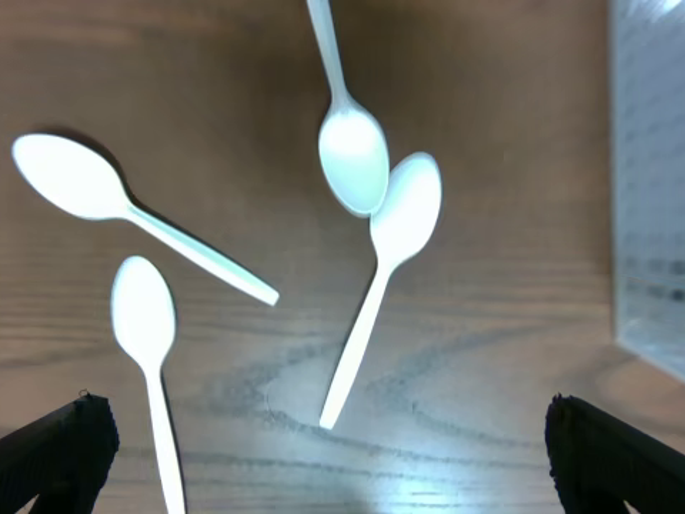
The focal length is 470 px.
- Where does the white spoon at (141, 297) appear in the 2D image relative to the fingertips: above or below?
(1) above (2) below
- (1) above
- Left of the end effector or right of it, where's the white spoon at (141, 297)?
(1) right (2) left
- (2) left
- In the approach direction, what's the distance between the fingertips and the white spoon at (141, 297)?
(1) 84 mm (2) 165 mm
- (2) 165 mm
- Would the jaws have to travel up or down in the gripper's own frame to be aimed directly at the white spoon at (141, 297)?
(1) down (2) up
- (1) down
